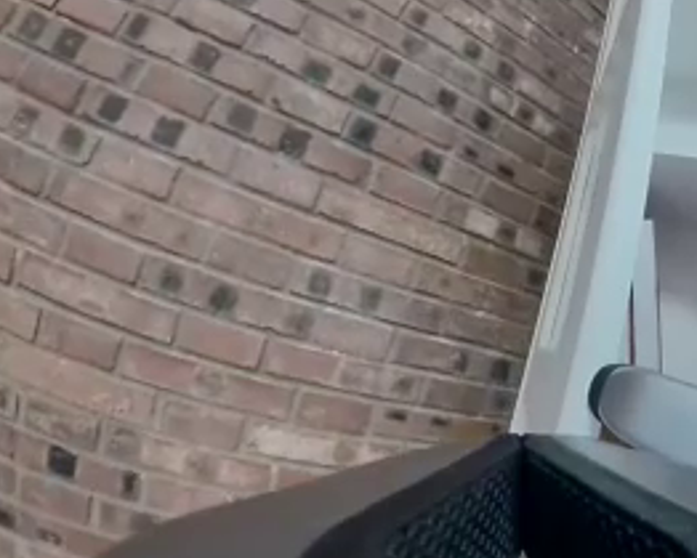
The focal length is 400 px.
> does the spot at pixel [304, 277] sit further than 90 centimetres away from the lens
No
> What's the depth to the spot at pixel [312, 205]?
Roughly 60.2 centimetres
> distance the spot at pixel [514, 354] and the spot at pixel [554, 115]
Roughly 48.1 centimetres
> camera to the spot at pixel [514, 354] distance pls
Roughly 67.2 centimetres
> From this vantage point, how far off is the spot at pixel [214, 442]?
Roughly 58.7 centimetres
> Check: the spot at pixel [283, 275] nearer than 130 centimetres to camera?
Yes
> I want to know how far the spot at pixel [395, 423] is from the camera.
Roughly 63.4 centimetres
